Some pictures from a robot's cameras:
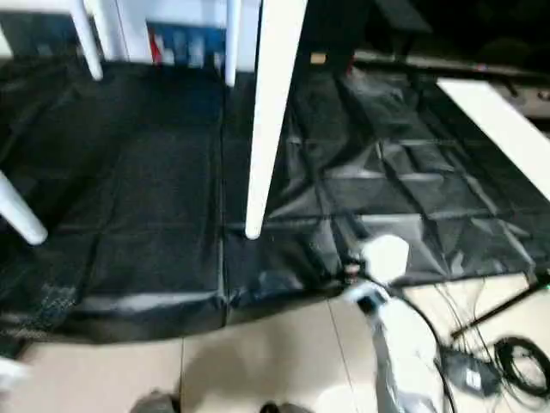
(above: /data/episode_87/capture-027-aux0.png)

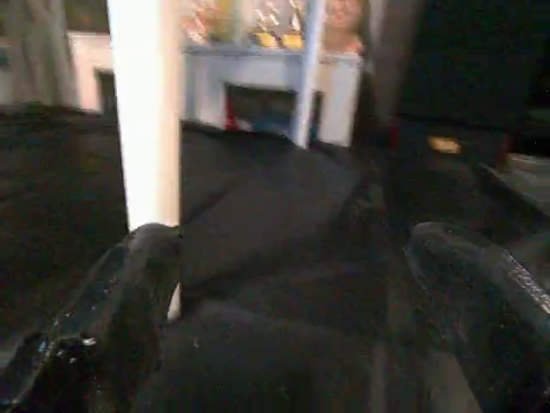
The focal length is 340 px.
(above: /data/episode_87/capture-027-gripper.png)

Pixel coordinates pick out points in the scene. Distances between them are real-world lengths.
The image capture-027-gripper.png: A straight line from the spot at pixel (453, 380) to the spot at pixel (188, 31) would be 103.5 cm long.
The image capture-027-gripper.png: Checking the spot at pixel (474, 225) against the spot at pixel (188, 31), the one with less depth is the spot at pixel (474, 225).
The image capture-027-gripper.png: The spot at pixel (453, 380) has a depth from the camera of 18.0 cm.
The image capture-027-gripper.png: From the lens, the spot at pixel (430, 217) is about 40.7 cm away.
